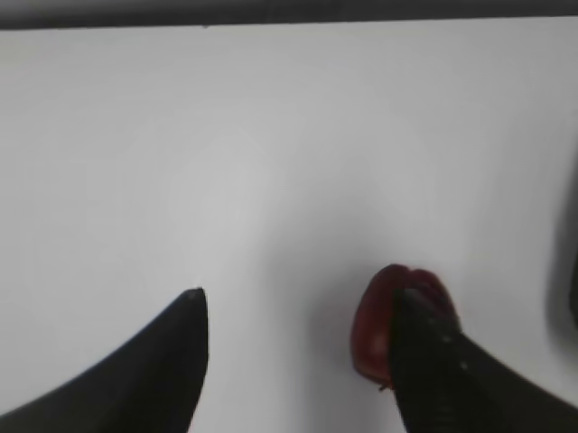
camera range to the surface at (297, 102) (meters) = 0.345
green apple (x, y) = no green apple in view
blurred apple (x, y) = (379, 316)
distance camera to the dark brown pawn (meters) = can't see any dark brown pawn
